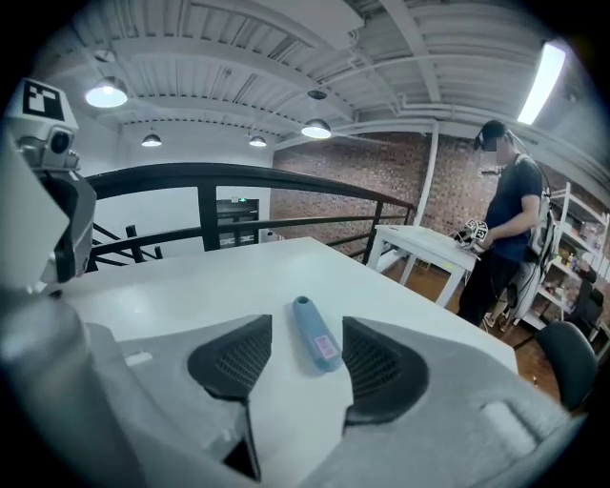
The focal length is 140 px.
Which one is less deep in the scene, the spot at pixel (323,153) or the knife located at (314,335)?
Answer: The knife located at (314,335) is closer.
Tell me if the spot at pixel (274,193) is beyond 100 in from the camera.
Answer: Yes.
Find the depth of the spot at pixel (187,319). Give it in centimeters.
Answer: It's about 14.2 cm away.
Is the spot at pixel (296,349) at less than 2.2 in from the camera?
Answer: No.
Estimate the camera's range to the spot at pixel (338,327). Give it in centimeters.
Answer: Close to 17.2 cm.
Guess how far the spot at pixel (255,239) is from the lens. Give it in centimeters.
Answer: The spot at pixel (255,239) sits about 682.9 cm away.
